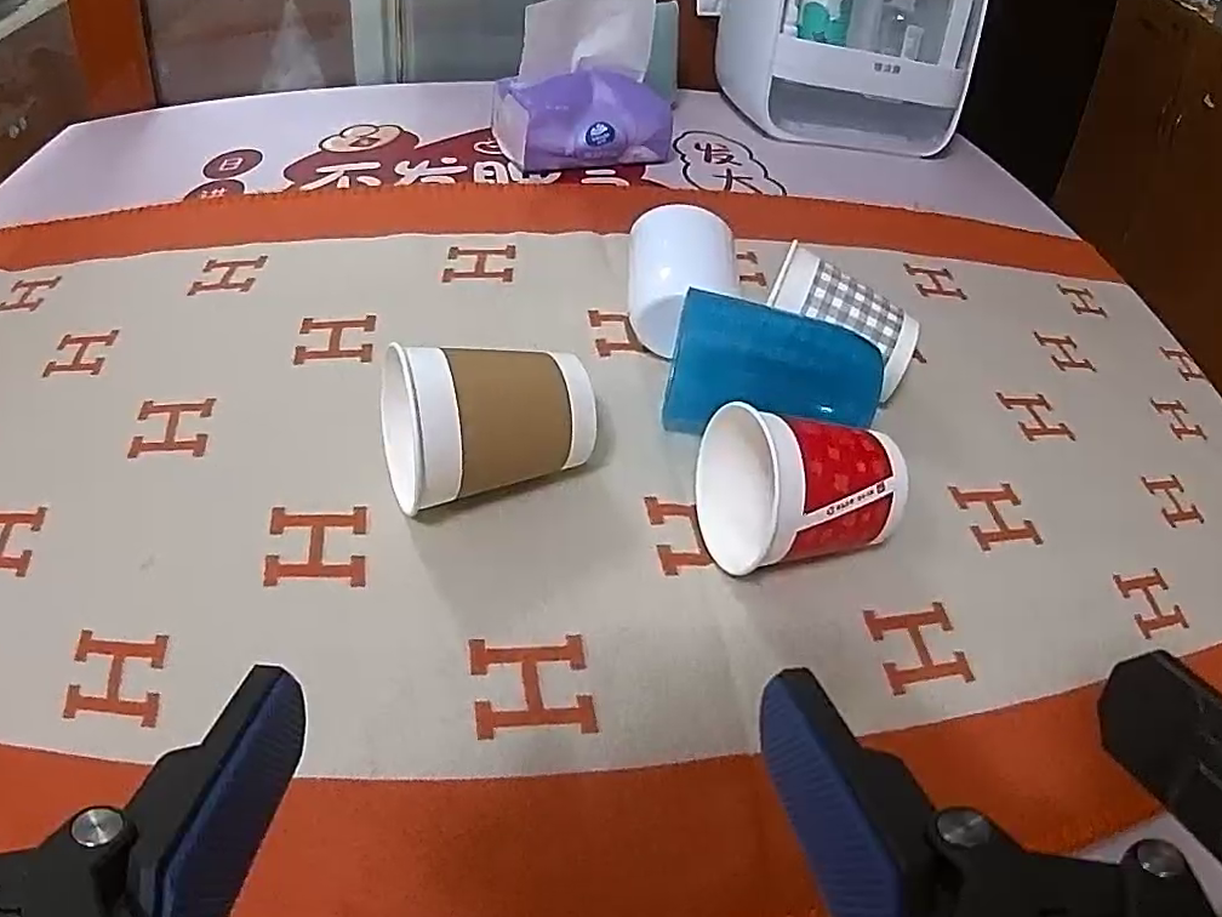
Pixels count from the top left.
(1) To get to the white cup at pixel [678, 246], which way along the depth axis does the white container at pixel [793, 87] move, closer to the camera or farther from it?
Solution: closer
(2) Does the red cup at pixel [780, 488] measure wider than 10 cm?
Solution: no
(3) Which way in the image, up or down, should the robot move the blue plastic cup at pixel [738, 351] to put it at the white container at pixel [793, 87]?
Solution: up
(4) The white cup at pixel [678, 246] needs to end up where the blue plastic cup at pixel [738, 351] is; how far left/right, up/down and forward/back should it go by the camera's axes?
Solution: 1.3 cm to the right, 7.4 cm down, 7.5 cm back
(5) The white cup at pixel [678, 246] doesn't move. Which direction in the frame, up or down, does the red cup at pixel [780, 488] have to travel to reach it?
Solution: up
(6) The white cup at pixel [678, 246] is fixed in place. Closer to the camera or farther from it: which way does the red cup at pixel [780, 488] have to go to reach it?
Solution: farther
